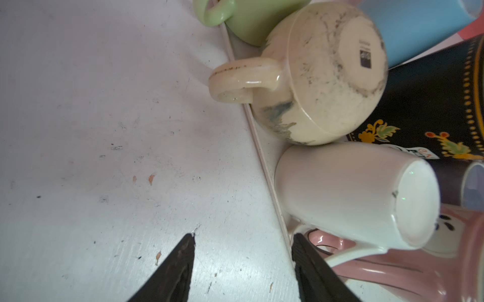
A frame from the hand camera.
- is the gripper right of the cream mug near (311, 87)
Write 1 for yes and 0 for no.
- 0
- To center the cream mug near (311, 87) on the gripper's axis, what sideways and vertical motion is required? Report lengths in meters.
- 0.044 meters to the right, 0.072 meters up
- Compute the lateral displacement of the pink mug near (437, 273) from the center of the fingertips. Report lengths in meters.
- 0.131 meters to the right
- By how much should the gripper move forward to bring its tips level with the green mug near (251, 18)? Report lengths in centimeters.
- 12.1 centimeters
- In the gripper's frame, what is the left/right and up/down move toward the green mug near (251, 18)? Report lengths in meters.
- 0.009 meters to the right, 0.117 meters up
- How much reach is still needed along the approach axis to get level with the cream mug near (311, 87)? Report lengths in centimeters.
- 4.9 centimeters
